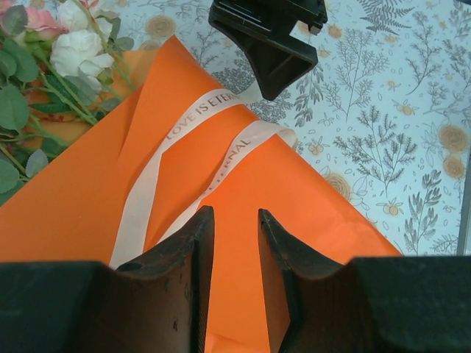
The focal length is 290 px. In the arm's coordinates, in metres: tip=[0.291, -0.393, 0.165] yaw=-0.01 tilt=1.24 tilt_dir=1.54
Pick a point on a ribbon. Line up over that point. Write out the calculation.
Ribbon: at (199, 121)
Where the gripper would land: (227, 245)
Offset right in the picture ≈ -0.030 m
Offset up in the picture ≈ 0.116 m
Picture right, in the arm's axes = (cos(yaw), sin(yaw)) = (cos(-0.01), sin(-0.01)) = (1.000, -0.010)
Picture up, in the arm's axes = (-sin(yaw), cos(yaw)) = (0.010, 1.000)
Move = offset right × picture right + offset up × picture up = -0.030 × (1.000, -0.010) + 0.116 × (0.010, 1.000) = (-0.029, 0.116) m
Goal = tip + move = (0.291, -0.393) + (-0.029, 0.116) = (0.262, -0.277) m
Distance to move = √((-0.029)² + 0.116²) = 0.120 m
Lined up already (within 0.02 m)? 0.120 ≥ 0.02, so no
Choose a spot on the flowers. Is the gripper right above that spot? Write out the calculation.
Flowers: at (70, 48)
Where the gripper would land: (227, 245)
Offset right in the picture ≈ -0.168 m
Offset up in the picture ≈ 0.194 m
Picture right, in the arm's axes = (cos(yaw), sin(yaw)) = (cos(-0.01), sin(-0.01)) = (1.000, -0.010)
Picture up, in the arm's axes = (-sin(yaw), cos(yaw)) = (0.010, 1.000)
Move = offset right × picture right + offset up × picture up = -0.168 × (1.000, -0.010) + 0.194 × (0.010, 1.000) = (-0.166, 0.196) m
Goal = tip + move = (0.291, -0.393) + (-0.166, 0.196) = (0.125, -0.197) m
Distance to move = √((-0.166)² + 0.196²) = 0.257 m
Lined up (within 0.02 m)? 0.257 ≥ 0.02, so no
